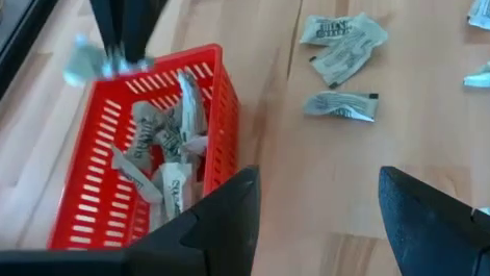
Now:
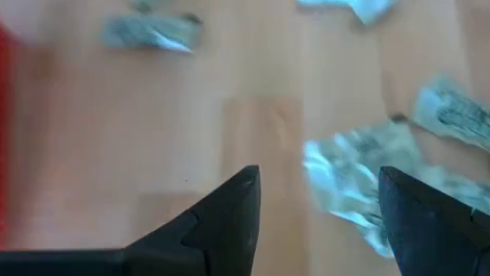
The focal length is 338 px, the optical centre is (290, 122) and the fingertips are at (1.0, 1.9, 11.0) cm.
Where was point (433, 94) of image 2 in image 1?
out of view
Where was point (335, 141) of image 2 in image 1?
out of view
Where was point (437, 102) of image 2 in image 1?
out of view
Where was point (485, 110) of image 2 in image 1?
out of view
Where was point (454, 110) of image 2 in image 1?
out of view
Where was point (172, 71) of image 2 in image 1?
[357, 137]
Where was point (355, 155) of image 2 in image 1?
out of view
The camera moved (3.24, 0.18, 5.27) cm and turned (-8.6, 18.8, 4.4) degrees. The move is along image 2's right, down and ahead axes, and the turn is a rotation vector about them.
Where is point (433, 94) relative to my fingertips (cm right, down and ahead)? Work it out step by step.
In image 1: out of view, so can't triangulate
Estimated depth ~ 16.7 cm
Right of the camera = (x - centre x) * depth / focal length = (433 - 290) * 16.7 / 338 = 7.1 cm
Down from the camera = (y - centre y) * depth / focal length = (94 - 122) * 16.7 / 338 = -1.4 cm
Offset = (right, down, depth) - fingertips = (7.1, -1.4, 16.7) - (1.0, 1.9, 11.0) = (6.1, -3.3, 5.7) cm
Would the fingertips close on that exact spot? no
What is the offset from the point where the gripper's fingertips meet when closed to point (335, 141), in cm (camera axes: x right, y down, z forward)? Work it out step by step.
In image 1: out of view, so can't triangulate
Estimated depth ~ 16.5 cm
Right of the camera = (x - centre x) * depth / focal length = (335 - 290) * 16.5 / 338 = 2.2 cm
Down from the camera = (y - centre y) * depth / focal length = (141 - 122) * 16.5 / 338 = 0.9 cm
Offset = (right, down, depth) - fingertips = (2.2, 0.9, 16.5) - (1.0, 1.9, 11.0) = (1.2, -1.0, 5.5) cm
Would the fingertips close on that exact spot? no
